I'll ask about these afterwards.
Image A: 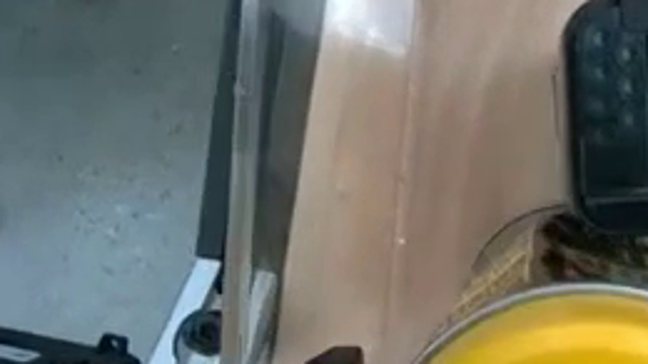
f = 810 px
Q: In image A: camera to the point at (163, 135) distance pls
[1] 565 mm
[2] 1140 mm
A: 2
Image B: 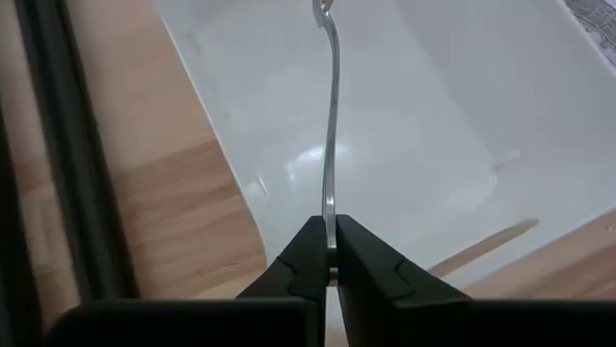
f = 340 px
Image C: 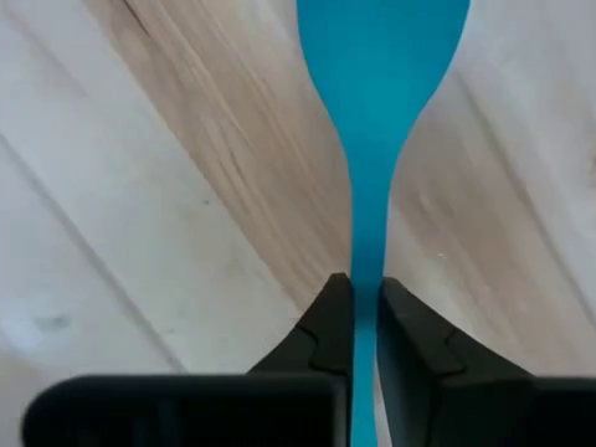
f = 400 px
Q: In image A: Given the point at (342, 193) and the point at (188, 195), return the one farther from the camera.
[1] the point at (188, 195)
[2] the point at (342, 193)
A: 1
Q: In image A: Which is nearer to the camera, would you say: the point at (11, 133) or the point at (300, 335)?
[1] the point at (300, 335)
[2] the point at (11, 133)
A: 1
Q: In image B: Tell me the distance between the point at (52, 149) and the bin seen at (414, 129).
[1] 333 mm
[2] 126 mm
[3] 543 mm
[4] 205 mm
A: 4
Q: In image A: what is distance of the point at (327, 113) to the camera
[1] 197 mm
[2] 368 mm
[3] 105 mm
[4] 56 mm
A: 1
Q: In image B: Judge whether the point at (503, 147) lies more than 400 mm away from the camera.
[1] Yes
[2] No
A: 2
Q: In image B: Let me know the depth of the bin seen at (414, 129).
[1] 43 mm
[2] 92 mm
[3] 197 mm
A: 3
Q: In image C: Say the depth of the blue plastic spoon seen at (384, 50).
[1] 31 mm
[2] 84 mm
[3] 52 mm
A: 2
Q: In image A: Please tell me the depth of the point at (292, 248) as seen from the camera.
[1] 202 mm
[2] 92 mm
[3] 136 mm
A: 1
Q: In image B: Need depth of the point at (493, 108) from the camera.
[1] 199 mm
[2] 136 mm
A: 1
